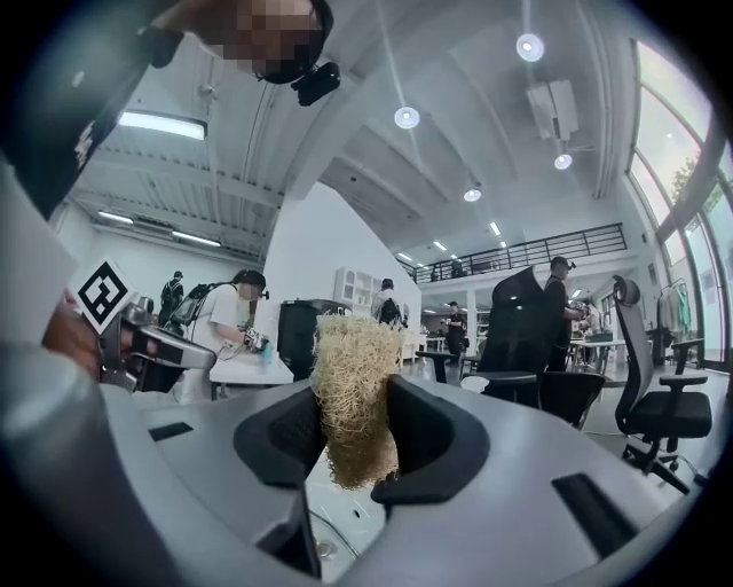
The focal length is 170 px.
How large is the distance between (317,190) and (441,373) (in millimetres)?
3552

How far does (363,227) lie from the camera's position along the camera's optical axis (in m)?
3.763

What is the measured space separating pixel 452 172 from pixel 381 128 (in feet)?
8.161

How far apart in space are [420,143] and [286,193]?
159.27 inches

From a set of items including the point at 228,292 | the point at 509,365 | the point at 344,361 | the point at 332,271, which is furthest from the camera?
the point at 332,271

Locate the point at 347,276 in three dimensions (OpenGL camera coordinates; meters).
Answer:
(-0.284, 0.240, -3.142)

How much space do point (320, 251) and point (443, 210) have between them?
5073 mm

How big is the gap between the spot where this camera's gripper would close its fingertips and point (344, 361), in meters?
0.021

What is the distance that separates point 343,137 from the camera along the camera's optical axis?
1.180 m

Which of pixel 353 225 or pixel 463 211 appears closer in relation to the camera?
pixel 353 225

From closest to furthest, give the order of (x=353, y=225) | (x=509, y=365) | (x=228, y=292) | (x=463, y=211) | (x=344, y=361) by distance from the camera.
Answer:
1. (x=344, y=361)
2. (x=509, y=365)
3. (x=228, y=292)
4. (x=353, y=225)
5. (x=463, y=211)

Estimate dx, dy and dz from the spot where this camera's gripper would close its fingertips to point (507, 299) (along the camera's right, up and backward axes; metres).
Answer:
(0.779, 0.001, -0.660)

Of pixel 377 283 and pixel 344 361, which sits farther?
pixel 377 283

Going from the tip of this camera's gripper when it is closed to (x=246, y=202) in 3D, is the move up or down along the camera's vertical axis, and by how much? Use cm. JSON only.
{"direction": "up", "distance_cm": 152.8}

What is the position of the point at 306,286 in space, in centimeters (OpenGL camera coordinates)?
(-91.9, 6.4, -272.9)

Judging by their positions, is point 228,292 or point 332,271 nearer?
point 228,292

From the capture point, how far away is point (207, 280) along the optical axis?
3428mm

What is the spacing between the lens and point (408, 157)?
416.6cm

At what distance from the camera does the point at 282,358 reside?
153.9 cm

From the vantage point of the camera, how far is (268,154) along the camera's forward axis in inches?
61.07

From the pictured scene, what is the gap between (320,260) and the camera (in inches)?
113.89

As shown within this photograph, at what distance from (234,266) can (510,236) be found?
27.109ft

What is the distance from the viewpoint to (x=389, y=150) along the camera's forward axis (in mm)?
4034

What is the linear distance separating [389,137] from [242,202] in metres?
3.957

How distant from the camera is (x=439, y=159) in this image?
405.2cm

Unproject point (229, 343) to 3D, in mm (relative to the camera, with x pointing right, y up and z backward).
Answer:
(-1034, -414, -1119)

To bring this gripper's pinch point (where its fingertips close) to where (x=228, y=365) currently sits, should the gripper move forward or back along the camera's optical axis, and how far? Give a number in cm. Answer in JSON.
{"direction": "forward", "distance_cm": 80.2}
